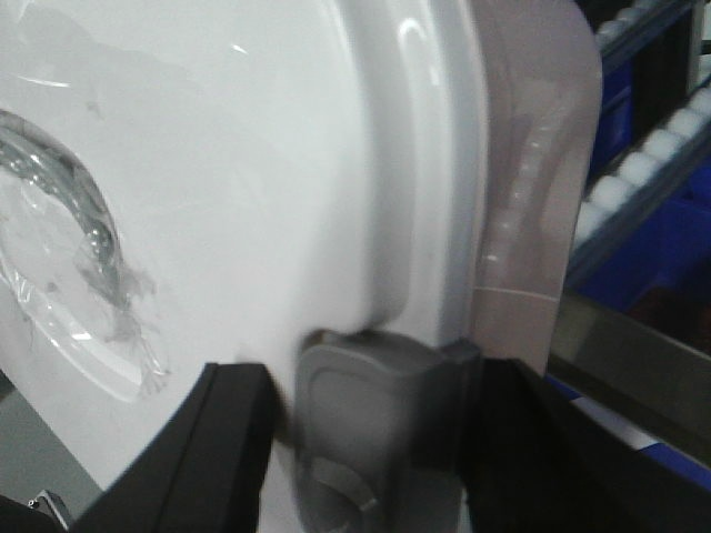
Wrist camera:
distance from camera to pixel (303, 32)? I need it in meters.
The depth is 0.081 m.
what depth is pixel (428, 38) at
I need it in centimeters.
7.8 cm from the camera.
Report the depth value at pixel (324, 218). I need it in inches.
3.7 in or so.
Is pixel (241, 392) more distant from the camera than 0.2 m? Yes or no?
No.
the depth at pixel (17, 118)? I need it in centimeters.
15.1 cm.
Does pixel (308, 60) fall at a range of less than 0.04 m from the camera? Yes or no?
No.
